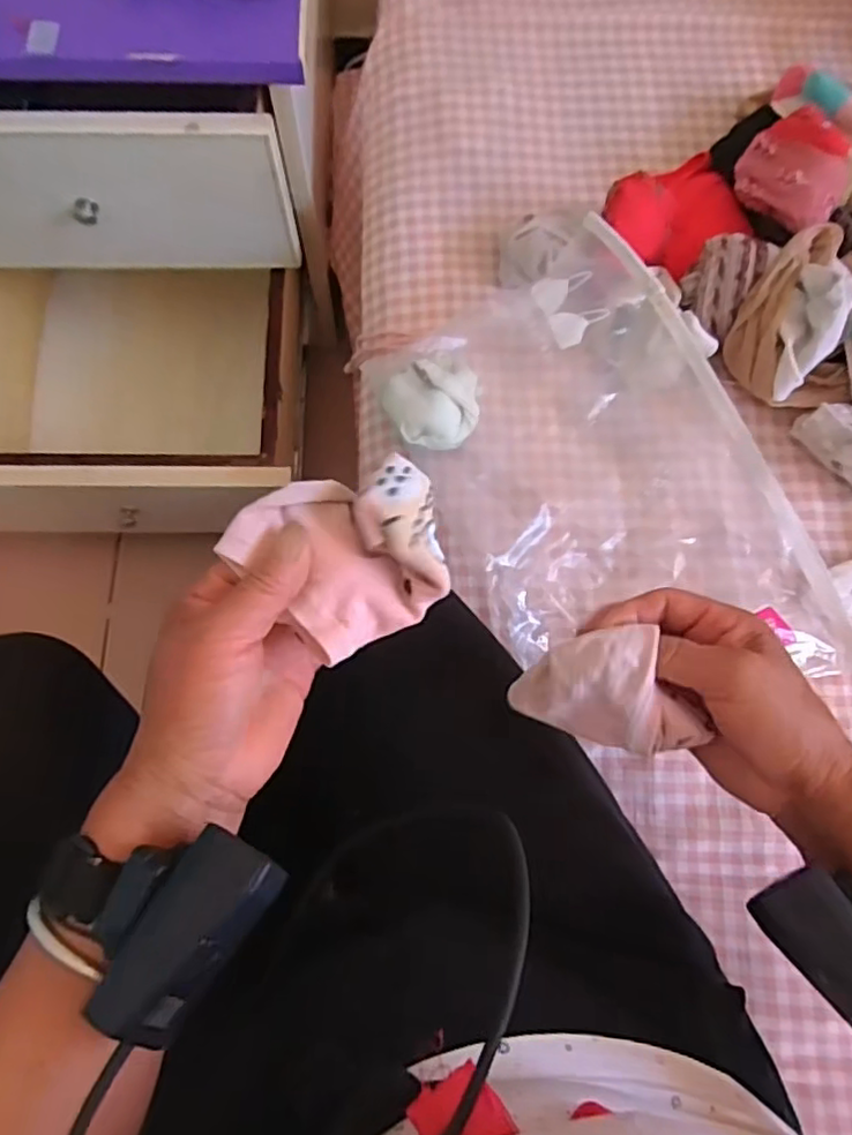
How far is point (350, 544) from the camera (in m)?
0.286
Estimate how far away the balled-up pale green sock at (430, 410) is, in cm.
53.6
